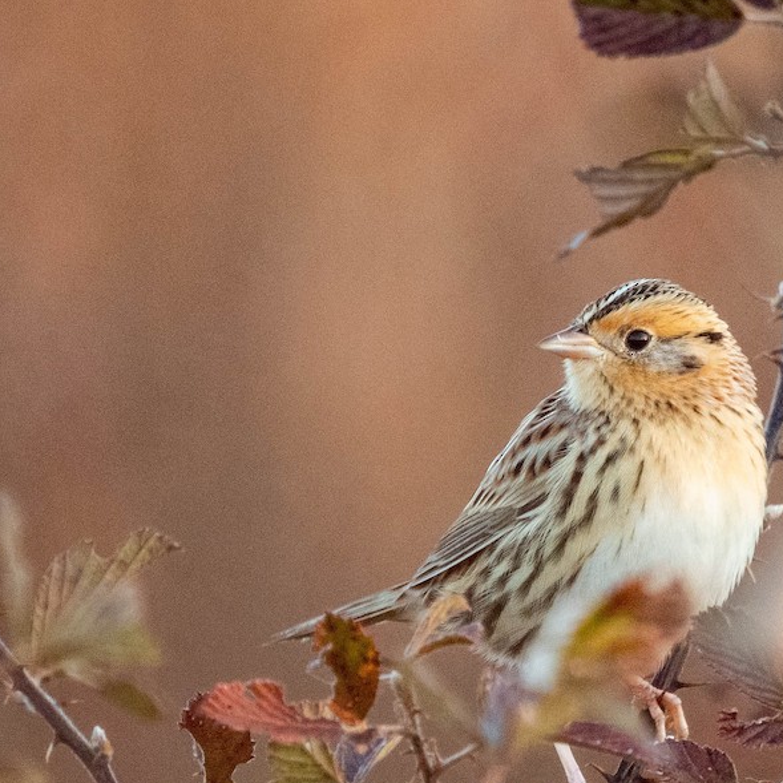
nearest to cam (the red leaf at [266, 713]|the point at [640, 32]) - The red leaf at [266, 713].
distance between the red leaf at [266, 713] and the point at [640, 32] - 4.4 inches.
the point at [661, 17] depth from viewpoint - 14.5 inches.
